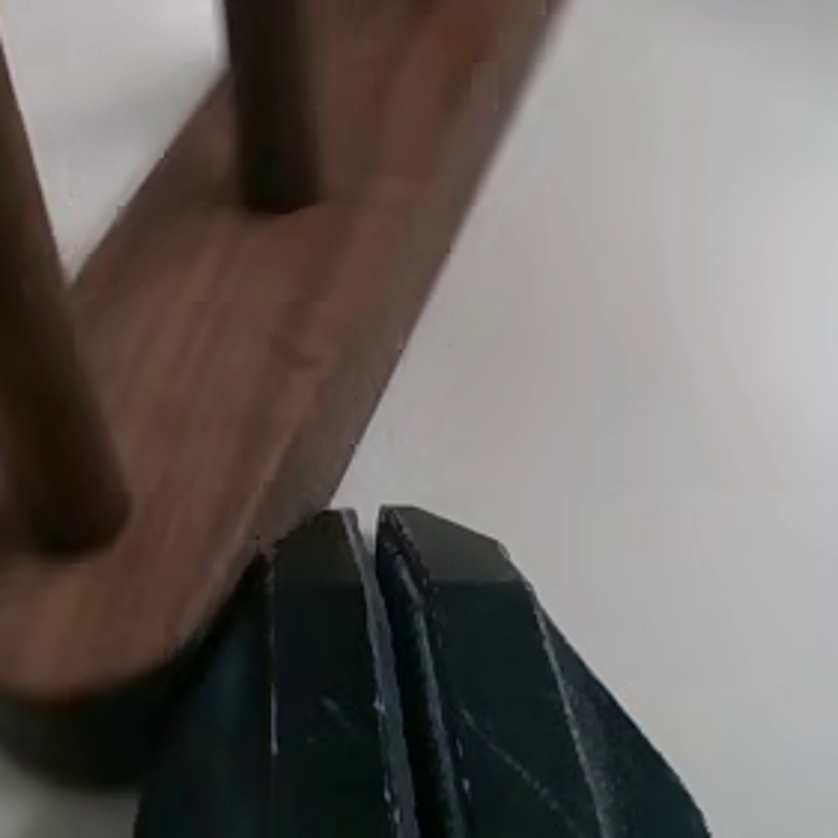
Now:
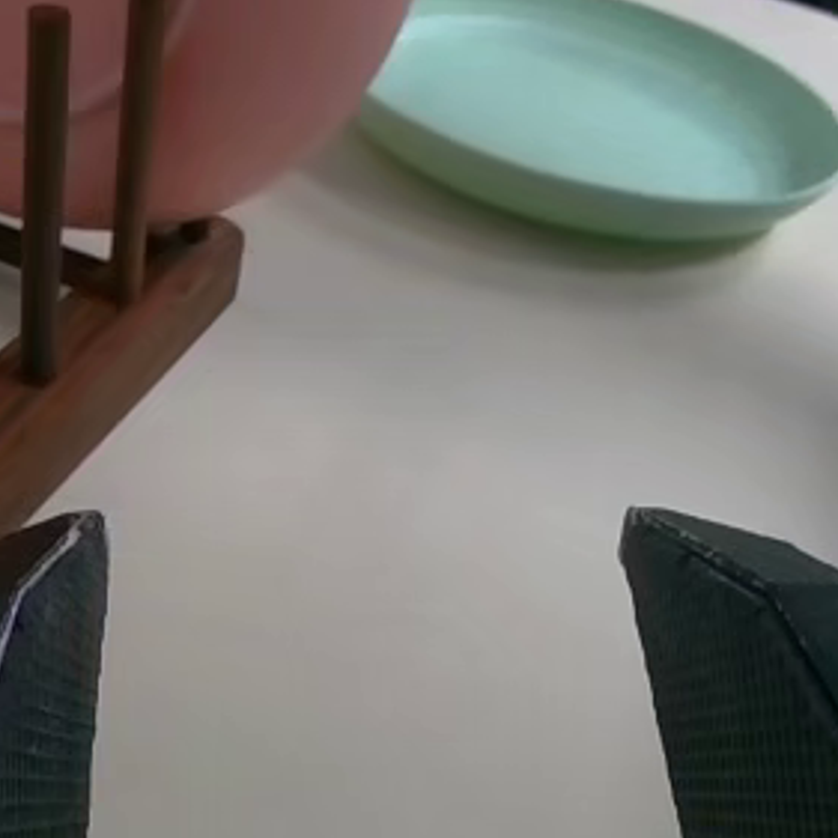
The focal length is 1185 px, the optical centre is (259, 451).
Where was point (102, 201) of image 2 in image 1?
out of view
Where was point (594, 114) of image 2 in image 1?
out of view
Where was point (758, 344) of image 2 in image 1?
out of view
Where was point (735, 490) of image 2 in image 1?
out of view
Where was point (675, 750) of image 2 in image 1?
on the gripper
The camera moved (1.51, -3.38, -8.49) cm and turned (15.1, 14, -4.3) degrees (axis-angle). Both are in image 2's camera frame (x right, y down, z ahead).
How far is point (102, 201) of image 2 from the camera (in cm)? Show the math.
Same point in image 1: out of view, so can't triangulate
Depth by eye ≈ 27.1 cm
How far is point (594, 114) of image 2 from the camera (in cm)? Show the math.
Same point in image 1: out of view, so can't triangulate
Depth by eye ≈ 45.3 cm
